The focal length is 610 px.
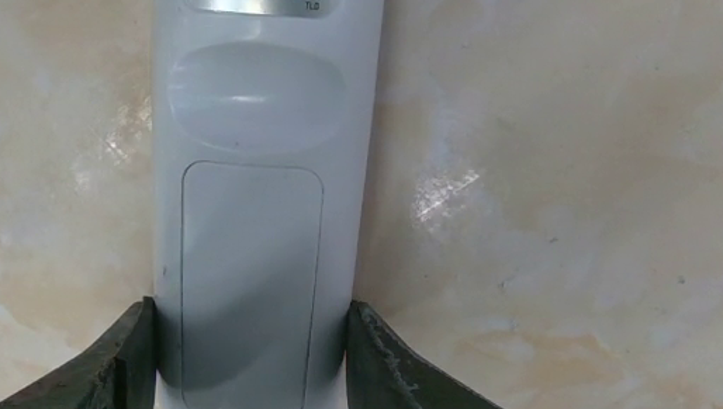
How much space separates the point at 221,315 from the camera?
0.416 feet

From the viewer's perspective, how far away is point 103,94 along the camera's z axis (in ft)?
0.426

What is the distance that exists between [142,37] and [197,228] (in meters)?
0.044

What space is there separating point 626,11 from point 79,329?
5.73 inches

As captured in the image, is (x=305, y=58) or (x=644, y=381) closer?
(x=305, y=58)

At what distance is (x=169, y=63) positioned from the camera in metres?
0.112

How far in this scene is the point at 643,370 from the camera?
0.162 metres

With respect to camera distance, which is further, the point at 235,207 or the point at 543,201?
the point at 543,201

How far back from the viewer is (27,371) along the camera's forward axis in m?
0.151

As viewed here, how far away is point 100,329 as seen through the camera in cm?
14.8

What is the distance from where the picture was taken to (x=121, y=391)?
95 mm

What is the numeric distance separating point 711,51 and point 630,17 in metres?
0.019

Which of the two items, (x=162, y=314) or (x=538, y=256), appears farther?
(x=538, y=256)

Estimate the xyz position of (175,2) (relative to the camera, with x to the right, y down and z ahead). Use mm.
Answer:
(-34, -37, 108)

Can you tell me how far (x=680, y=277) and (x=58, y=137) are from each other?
0.490ft

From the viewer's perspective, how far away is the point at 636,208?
0.486ft

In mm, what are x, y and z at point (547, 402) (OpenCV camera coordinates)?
(48, 52, 164)

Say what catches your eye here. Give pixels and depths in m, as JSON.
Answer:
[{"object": "remote control", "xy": [260, 172], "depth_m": 0.117}]
